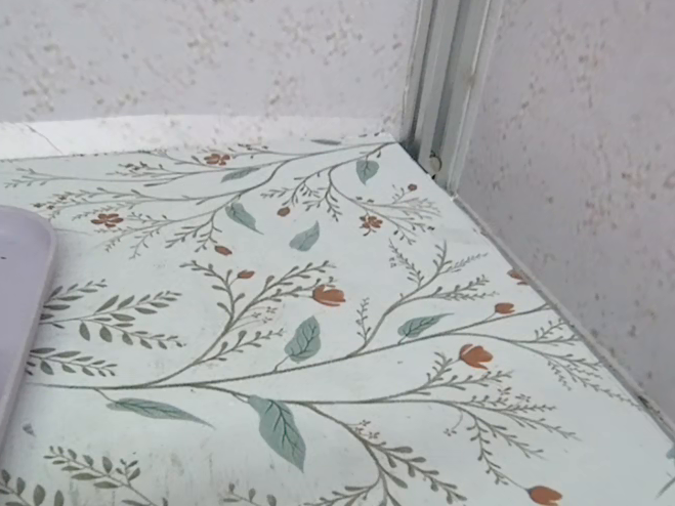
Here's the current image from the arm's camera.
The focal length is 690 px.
Pixel column 149, row 43 has a depth from the camera of 46 cm.
Pixel column 90, row 62 and pixel column 411, row 478 sit about 34 cm from each other.
The distance between the camera and pixel column 51, row 162 comes out to 41 cm.
Judging by eye, pixel column 90, row 62 is 46 cm from the camera.
